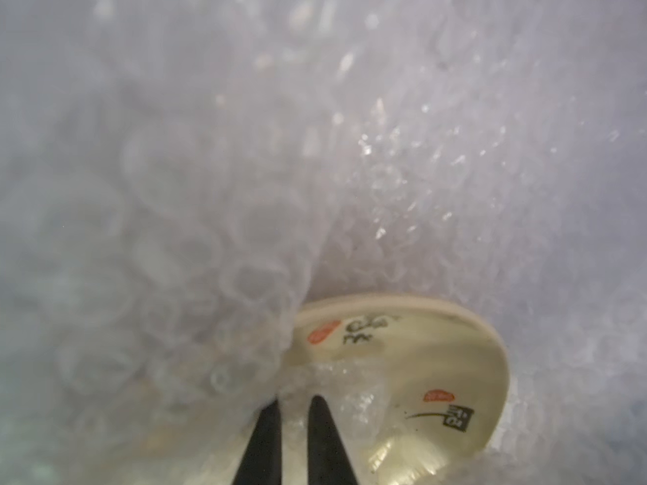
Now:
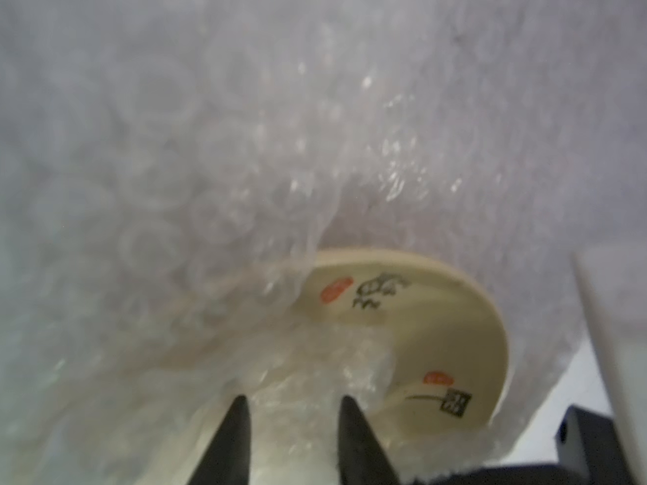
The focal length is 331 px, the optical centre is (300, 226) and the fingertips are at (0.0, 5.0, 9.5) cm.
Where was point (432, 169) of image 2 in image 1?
[420, 204]
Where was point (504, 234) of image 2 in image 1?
[499, 251]
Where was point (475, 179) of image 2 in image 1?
[468, 206]
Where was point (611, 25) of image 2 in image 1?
[619, 27]
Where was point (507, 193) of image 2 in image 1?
[503, 213]
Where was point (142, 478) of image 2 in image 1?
out of view
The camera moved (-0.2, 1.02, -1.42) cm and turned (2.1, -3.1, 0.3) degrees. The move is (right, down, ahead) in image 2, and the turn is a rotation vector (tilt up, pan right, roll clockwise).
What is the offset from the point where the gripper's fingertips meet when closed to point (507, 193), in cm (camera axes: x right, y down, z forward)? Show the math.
Match in image 1: (503, 213)
Lens distortion: small
Corrected for the turn = (503, 213) rotated by (-2.1, 3.1, -0.3) degrees = (528, 224)
Disparity in y = 224 - 193 = 31 px
Pixels from centre = 224 - 226 = -2 px
Depth = (focal length · move down - pixels from centre · move ahead) / disparity = (331 · 1.02 - (-2) · (-1.42)) / 31 = (337.62 - 2.84) / 31 = 334.78 / 31 = 10.8 cm
Right of the camera = (x - centre x) · depth / focal length = (507 - 300) · 10.8 / 331 = 6.8 cm
Down from the camera = (y - centre y) · depth / focal length = (193 - 226) · 10.8 / 331 = -1.1 cm
Offset = (right, down, depth) - fingertips = (6.8, -1.1, 10.8) - (0.0, 5.0, 9.5) = (6.8, -6.1, 1.3) cm
Between the fingers? no
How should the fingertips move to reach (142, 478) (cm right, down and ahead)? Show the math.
Match in image 1: out of view, so can't triangulate
Estimated depth ≈ 9.4 cm
Right of the camera ≈ -4.5 cm
Down from the camera ≈ 6.7 cm
Offset = (right, down, depth) - fingertips = (-4.5, 6.7, 9.4) - (0.0, 5.0, 9.5) = (-4.5, 1.7, -0.1) cm
Between the fingers? maybe
